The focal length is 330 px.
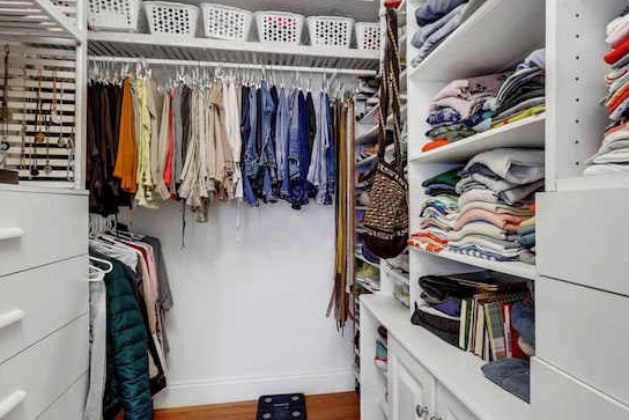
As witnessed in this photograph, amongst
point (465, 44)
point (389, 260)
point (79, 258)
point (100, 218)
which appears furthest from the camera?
point (100, 218)

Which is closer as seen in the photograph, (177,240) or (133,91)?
(133,91)

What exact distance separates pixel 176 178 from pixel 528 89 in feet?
4.89

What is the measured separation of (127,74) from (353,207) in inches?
52.8

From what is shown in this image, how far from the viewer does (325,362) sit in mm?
2182

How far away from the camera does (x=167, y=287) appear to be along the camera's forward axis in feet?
6.39

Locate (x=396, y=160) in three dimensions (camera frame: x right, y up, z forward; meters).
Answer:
(0.30, 0.18, 1.20)

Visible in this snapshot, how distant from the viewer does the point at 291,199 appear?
5.90 ft

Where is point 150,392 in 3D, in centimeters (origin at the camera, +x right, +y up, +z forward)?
(-79, -88, 162)

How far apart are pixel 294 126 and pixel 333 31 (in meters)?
0.56

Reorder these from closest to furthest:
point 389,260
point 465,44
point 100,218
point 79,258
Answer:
1. point 465,44
2. point 79,258
3. point 389,260
4. point 100,218

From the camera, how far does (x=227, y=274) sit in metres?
2.10

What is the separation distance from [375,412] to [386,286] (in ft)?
1.99

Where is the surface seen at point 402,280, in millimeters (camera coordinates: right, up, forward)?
(372, -296, 1373)

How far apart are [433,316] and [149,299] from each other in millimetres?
1370

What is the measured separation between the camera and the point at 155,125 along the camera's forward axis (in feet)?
5.44

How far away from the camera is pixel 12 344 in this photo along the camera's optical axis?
870mm

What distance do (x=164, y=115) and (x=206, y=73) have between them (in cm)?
38

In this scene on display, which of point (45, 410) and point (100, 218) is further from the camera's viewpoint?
point (100, 218)

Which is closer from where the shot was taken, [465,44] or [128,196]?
[465,44]

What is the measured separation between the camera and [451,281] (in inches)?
44.3

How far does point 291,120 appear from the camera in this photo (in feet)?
5.80

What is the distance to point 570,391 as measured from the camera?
0.47 m
